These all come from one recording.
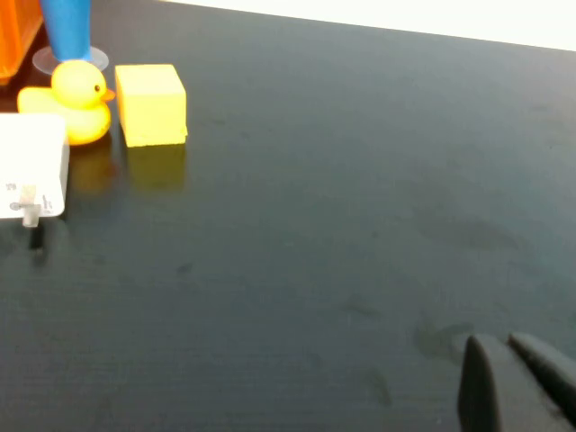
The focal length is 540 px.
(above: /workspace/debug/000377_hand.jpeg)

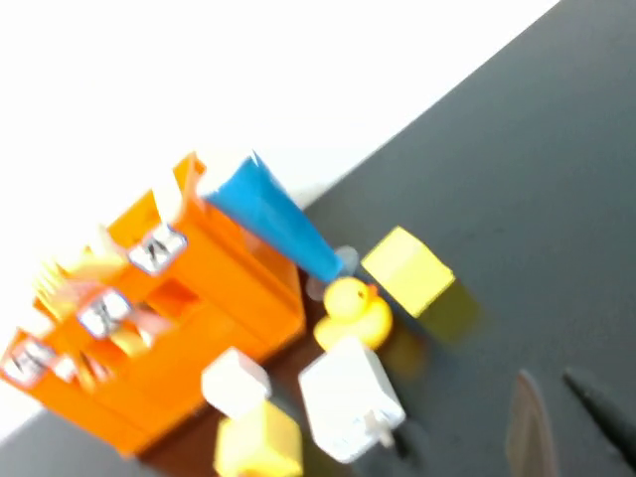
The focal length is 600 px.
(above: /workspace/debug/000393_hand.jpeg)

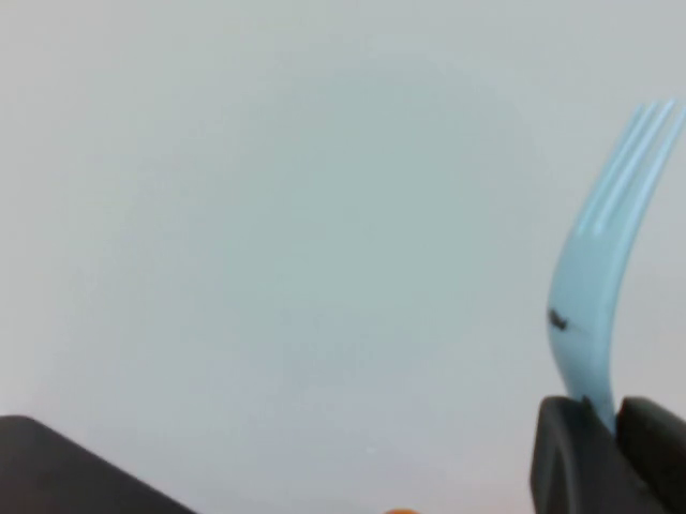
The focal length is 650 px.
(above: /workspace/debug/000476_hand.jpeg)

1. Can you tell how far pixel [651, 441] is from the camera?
~97mm.
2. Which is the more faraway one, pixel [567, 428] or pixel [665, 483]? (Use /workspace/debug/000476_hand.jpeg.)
Pixel [567, 428].
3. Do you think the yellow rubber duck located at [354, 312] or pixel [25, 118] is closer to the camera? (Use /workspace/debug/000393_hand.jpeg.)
The yellow rubber duck located at [354, 312].
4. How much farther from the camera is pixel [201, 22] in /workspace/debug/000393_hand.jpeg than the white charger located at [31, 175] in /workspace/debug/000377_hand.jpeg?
269mm.
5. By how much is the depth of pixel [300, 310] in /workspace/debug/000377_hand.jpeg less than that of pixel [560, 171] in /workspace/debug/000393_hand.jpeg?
127mm.
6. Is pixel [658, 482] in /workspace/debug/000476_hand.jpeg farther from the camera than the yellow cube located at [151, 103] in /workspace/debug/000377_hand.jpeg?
No.
